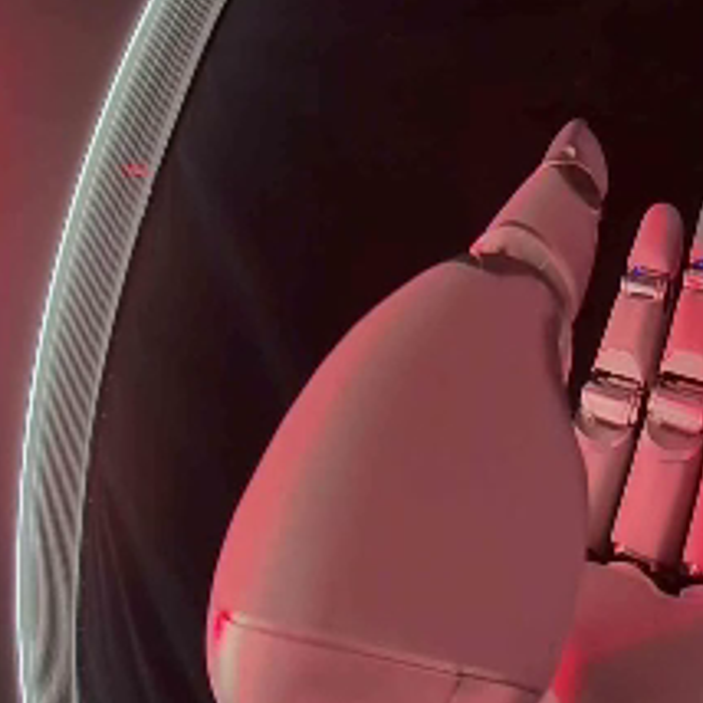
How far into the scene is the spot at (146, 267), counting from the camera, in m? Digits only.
1.244

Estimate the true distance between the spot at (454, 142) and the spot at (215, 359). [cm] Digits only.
58.0

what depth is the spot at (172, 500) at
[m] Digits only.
0.959

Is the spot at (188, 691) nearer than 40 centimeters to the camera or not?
nope

